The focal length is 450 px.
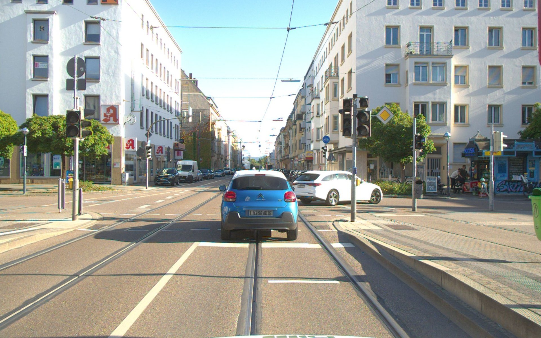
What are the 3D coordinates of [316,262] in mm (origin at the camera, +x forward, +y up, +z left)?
(7618, -1535, -687)

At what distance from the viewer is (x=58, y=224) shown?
12566 millimetres

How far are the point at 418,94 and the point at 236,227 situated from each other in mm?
32789

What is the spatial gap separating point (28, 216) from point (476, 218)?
14.6 metres

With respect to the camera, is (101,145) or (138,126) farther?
(138,126)

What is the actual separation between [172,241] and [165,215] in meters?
5.63

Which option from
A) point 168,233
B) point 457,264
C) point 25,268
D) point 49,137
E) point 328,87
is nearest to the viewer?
point 457,264

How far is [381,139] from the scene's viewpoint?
2937 centimetres

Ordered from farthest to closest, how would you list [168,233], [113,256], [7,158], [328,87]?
[328,87], [7,158], [168,233], [113,256]

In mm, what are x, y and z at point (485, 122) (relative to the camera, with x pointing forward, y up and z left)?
(39595, 3588, -18348)

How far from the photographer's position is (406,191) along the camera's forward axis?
29313 millimetres

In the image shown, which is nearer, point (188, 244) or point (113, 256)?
point (113, 256)

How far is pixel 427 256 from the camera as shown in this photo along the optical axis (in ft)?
22.0

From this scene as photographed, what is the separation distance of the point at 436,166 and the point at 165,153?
28449 mm

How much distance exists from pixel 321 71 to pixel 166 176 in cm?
2925

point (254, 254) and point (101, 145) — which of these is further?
point (101, 145)

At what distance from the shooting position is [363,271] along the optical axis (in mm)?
7120

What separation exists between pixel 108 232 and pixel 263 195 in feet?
14.1

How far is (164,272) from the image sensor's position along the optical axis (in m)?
6.75

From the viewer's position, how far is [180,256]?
7893 millimetres

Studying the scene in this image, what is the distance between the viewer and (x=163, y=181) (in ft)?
137

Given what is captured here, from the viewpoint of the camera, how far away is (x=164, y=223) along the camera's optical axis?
13043 millimetres

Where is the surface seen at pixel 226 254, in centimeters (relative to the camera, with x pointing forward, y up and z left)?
(826, -153, 87)
